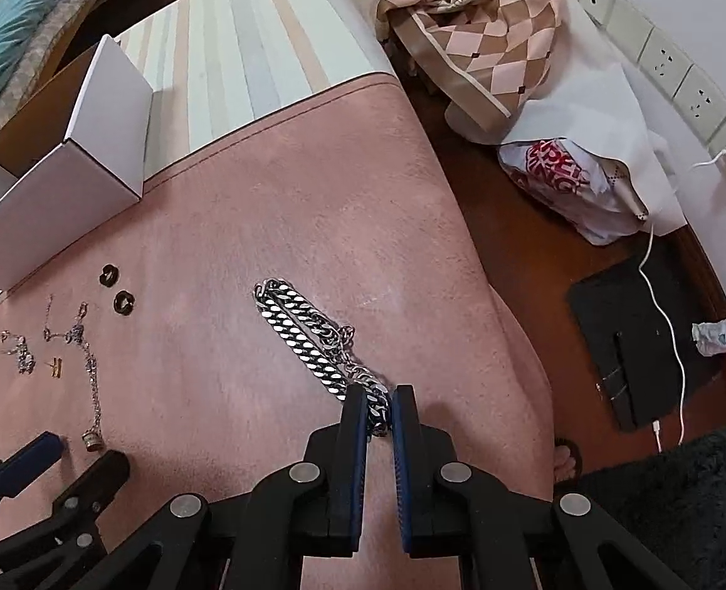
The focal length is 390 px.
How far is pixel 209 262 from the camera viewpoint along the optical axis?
18.5 centimetres

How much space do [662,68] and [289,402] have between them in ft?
2.17

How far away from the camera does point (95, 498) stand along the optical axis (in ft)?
0.41

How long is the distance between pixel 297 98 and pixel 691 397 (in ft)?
2.27

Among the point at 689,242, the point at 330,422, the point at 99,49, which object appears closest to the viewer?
the point at 330,422

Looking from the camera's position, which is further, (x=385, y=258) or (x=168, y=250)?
(x=168, y=250)

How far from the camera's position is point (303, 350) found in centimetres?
16.0

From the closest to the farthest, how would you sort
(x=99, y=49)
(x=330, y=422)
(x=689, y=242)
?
(x=330, y=422)
(x=99, y=49)
(x=689, y=242)

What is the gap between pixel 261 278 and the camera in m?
0.18

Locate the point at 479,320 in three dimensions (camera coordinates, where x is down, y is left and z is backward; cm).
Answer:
(1.0, -4.7, -15.2)

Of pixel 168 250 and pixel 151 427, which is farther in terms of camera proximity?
pixel 168 250

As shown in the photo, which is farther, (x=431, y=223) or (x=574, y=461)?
(x=574, y=461)

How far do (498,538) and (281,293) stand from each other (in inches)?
5.37

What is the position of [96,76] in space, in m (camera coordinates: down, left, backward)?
(-0.135, 0.167, -0.169)

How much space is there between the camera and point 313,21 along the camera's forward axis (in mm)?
236

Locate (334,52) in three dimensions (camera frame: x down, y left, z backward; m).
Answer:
(-0.159, 0.020, -0.218)

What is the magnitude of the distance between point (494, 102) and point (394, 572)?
59.3 cm

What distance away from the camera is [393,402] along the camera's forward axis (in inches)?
4.49

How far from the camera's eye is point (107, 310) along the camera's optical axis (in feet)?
0.62

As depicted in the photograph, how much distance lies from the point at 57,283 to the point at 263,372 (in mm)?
181

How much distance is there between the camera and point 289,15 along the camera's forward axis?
245 millimetres

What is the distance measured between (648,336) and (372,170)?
562 mm

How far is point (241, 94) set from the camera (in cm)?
22.1
